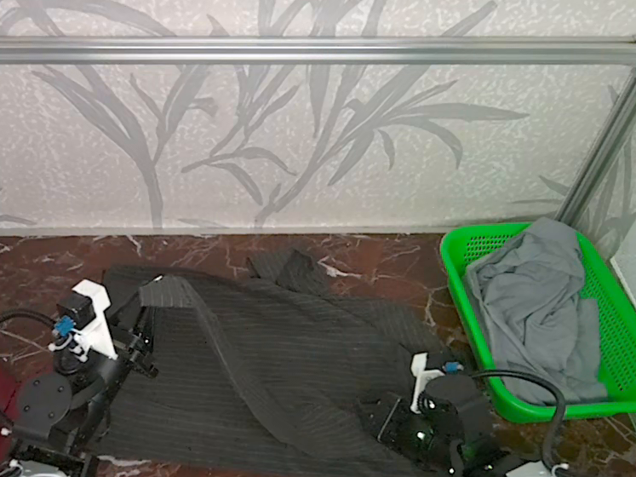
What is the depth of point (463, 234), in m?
1.12
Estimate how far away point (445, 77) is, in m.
1.04
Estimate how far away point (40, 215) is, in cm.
126.4
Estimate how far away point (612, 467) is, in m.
0.94
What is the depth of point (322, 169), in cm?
118.6
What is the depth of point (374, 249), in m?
1.23
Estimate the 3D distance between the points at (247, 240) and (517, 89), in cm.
54.7
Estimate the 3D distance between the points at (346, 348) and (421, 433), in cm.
28.1
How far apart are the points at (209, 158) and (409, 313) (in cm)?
46.0
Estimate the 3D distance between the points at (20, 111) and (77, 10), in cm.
21.9
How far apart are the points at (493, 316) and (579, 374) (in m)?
0.16
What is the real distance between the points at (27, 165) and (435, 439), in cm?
86.0
